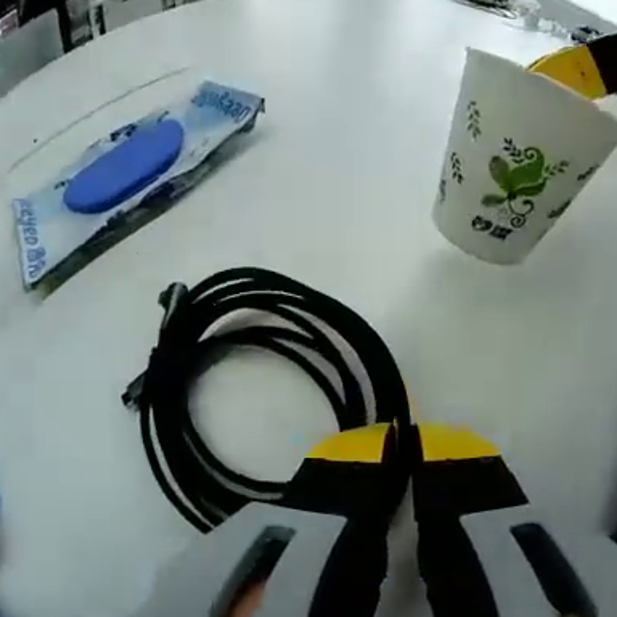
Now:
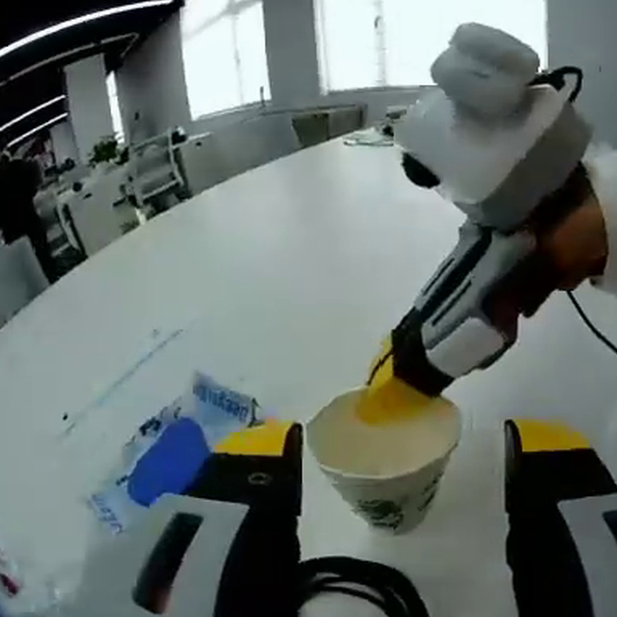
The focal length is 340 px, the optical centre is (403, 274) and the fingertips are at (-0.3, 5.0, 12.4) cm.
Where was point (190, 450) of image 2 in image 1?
[159, 147]
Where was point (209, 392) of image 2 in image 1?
[210, 95]
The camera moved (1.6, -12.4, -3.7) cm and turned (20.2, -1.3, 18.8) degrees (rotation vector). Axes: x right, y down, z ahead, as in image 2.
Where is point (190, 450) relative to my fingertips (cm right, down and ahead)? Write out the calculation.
Same point in image 1: (159, 147)
Lens distortion: too large to triangulate
Depth by eye ≈ 23.6 cm
Right of the camera ≈ -19.6 cm
Down from the camera ≈ 16.2 cm
From the fingertips = (right, down, depth) - fingertips = (-19.6, 16.2, 23.6) - (-0.3, 5.0, 12.4) = (-19.3, 11.2, 11.2) cm
If I closed now, would that point be between the fingertips? no
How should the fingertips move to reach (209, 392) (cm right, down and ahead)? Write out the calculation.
Same point in image 1: (210, 95)
Lens distortion: too large to triangulate
Depth by eye ≈ 28.4 cm
Right of the camera ≈ -19.3 cm
Down from the camera ≈ 11.7 cm
From the fingertips = (right, down, depth) - fingertips = (-19.3, 11.7, 28.4) - (-0.3, 5.0, 12.4) = (-19.0, 6.7, 16.0) cm
If I closed now, would that point be between the fingertips? no
